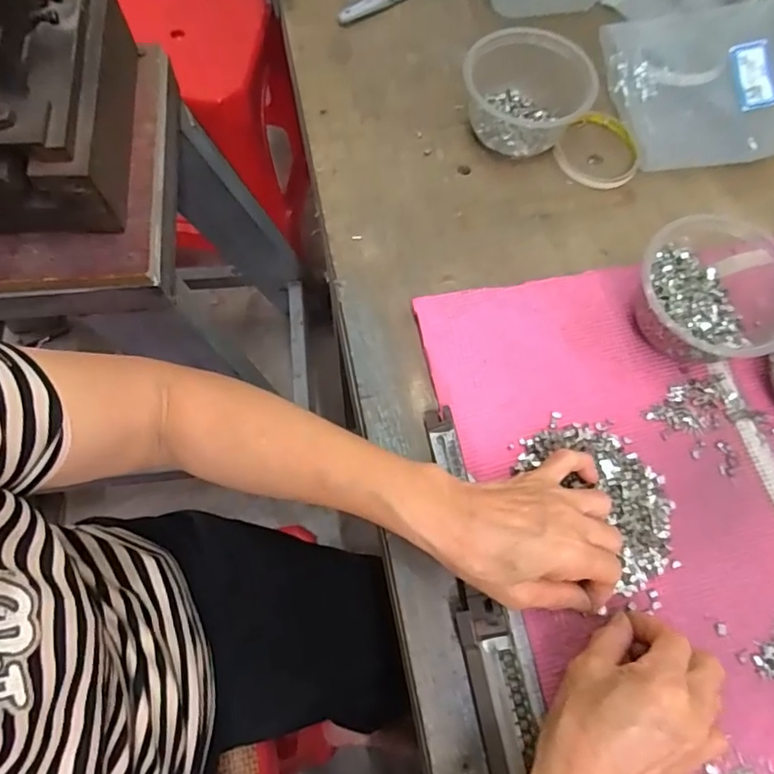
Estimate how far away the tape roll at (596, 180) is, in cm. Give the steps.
Edge pixels: (552, 152), (637, 152)
Actual size ≈ 8.1 cm
Apparent size = 637 - 552 = 85 px
Focal length ≈ 540 px
Depth = focal length · actual size / apparent size = 540 · 8.1 / 85 = 51.5 cm
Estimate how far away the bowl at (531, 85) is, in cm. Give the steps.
Edge pixels: (464, 85), (599, 85)
Actual size ≈ 12.4 cm
Apparent size = 599 - 464 = 135 px
Depth = focal length · actual size / apparent size = 540 · 12.4 / 135 = 49.6 cm
